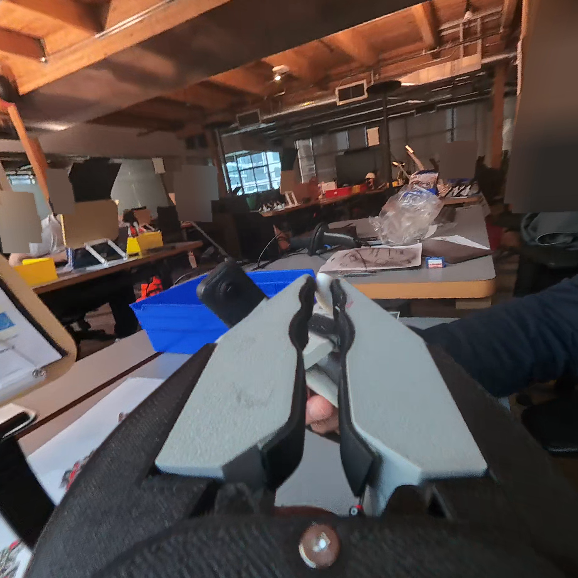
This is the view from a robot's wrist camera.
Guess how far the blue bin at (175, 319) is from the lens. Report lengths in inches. That's 23.8 inches.
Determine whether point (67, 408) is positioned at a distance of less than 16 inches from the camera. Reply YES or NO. NO
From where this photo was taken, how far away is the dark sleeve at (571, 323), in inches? It's 12.2 inches away.
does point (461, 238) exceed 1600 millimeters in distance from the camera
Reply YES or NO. NO
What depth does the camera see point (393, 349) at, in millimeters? About 89 millimeters from the camera.
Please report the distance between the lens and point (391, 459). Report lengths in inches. It's 2.4 inches away.
